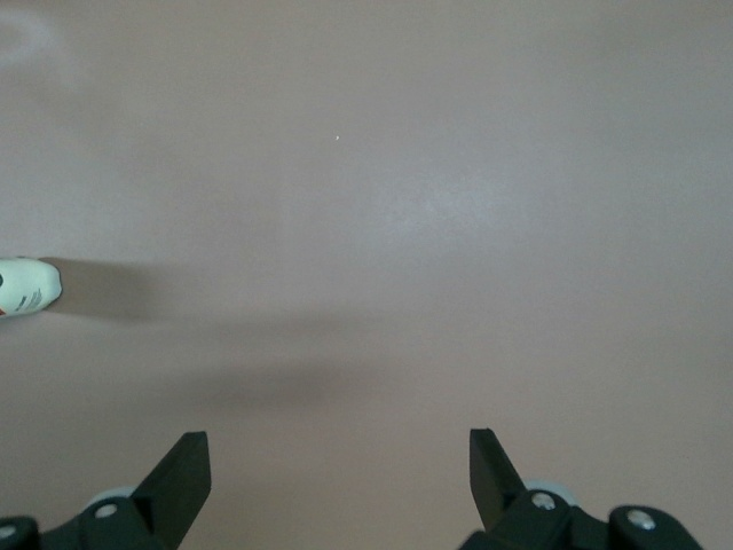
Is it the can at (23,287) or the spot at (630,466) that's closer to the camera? can at (23,287)
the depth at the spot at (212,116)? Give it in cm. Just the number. 59.2
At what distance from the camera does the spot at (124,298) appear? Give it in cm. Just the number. 60.5
